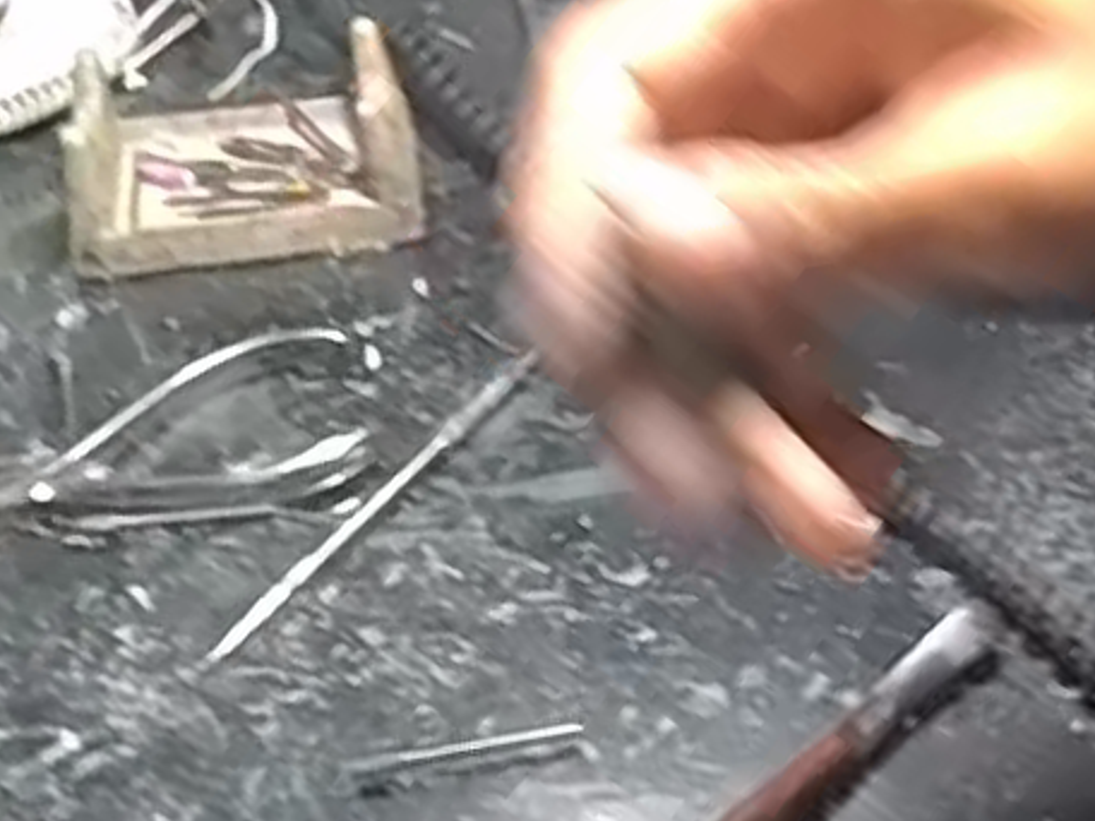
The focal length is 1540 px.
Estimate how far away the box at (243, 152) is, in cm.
45.5
